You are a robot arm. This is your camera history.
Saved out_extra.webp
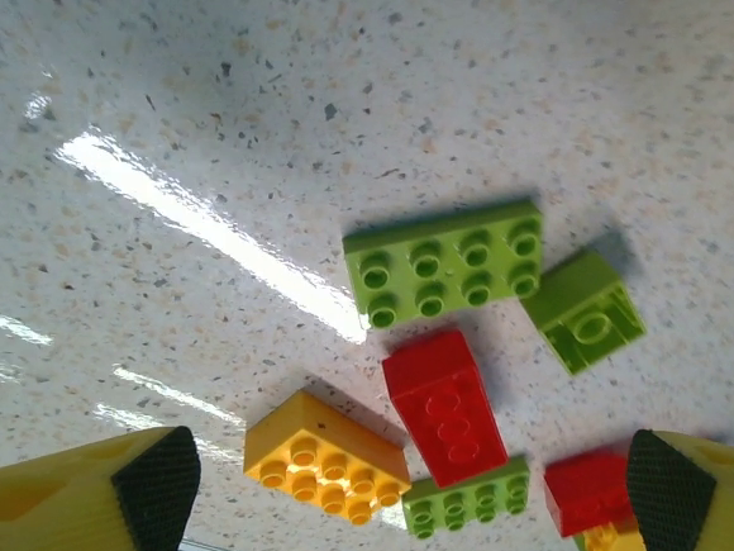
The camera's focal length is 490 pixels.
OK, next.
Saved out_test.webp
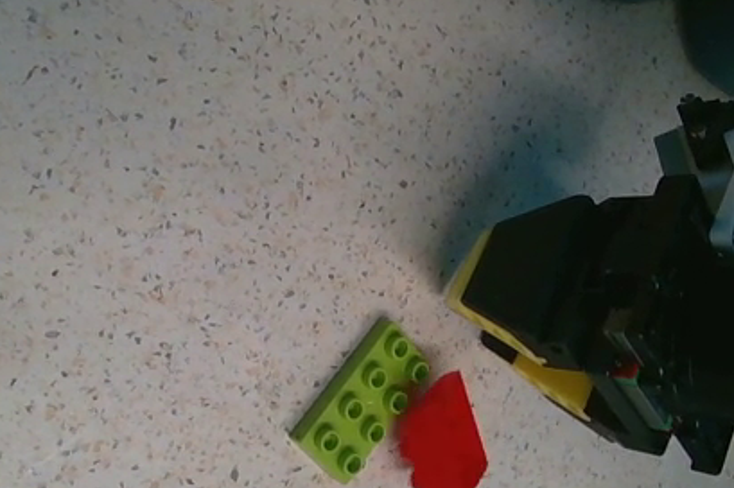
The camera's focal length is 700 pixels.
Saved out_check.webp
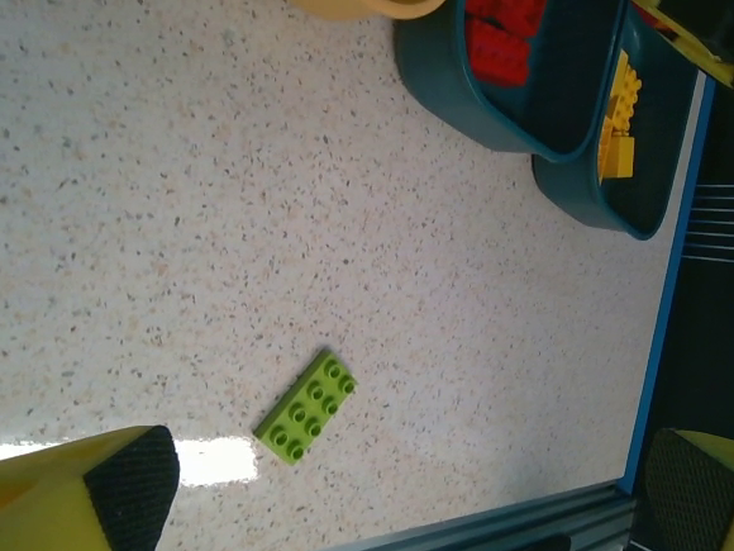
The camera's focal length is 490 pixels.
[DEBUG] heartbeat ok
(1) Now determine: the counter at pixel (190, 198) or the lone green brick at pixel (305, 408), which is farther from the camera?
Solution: the lone green brick
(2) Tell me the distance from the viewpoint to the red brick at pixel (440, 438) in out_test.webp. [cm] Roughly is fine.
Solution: around 30 centimeters
